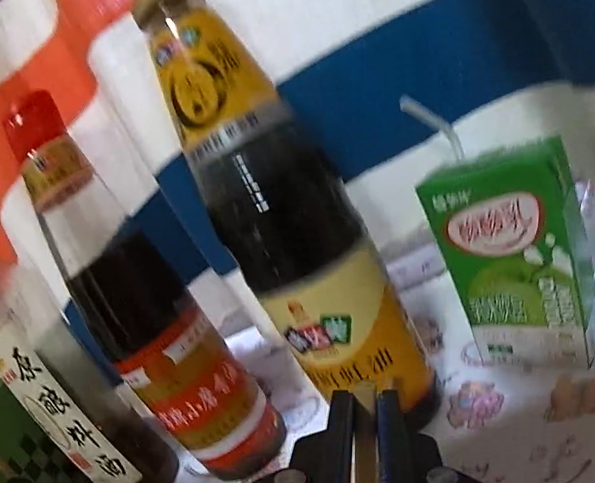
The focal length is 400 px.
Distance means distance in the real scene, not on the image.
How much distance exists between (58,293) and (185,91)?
0.161 meters

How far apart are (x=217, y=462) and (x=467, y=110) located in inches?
9.43

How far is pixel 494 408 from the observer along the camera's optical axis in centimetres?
16.0

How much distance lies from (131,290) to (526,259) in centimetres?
19.0

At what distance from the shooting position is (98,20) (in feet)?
0.529

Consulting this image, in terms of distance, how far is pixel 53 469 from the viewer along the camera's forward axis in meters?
0.224

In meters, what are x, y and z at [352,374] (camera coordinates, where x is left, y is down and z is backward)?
(-0.024, 0.058, -0.165)

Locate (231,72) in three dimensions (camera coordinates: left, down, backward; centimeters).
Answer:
(2.7, -6.7, -14.4)

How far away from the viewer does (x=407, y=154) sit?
0.196 meters

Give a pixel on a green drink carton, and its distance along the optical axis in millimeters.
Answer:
(515, 258), 154 millimeters

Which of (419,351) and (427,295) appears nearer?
(419,351)

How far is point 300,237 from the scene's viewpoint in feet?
0.501

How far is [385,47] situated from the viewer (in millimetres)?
174

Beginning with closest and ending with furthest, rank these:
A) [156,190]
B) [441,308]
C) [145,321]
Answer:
[145,321] < [156,190] < [441,308]

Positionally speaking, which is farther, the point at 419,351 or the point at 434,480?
the point at 419,351

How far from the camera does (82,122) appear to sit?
0.741ft

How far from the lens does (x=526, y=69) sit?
156 millimetres

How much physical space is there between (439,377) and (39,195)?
0.245 meters
